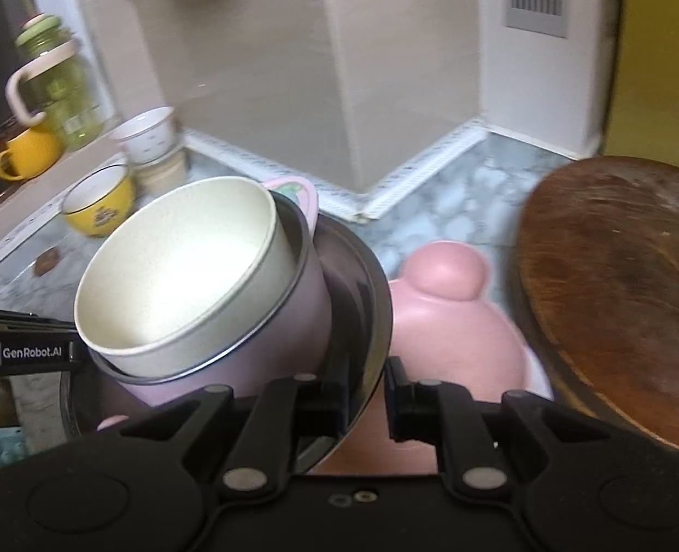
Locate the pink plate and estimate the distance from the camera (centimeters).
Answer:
(458, 332), 30.7 centimeters

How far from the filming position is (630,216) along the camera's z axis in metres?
0.325

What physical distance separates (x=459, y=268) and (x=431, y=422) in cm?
25.3

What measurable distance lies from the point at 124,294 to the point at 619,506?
0.647 ft

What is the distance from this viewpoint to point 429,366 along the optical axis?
303mm

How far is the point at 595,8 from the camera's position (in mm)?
294

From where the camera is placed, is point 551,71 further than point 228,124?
No

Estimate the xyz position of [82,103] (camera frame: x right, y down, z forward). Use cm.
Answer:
(-45.2, -29.2, 55.6)

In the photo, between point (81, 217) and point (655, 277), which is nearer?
point (655, 277)

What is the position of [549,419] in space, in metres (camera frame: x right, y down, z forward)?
(0.044, 0.031, 0.075)

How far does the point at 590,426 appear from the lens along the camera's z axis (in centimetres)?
6.7

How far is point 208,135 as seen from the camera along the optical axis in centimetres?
58.6

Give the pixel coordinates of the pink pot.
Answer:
(288, 327)

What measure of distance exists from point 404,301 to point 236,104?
12.72 inches

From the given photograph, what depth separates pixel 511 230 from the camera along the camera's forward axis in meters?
0.431

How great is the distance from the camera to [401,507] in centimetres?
5.2

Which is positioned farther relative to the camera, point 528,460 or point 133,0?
point 133,0

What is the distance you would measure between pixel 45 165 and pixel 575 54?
794 millimetres

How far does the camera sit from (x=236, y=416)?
9.0cm
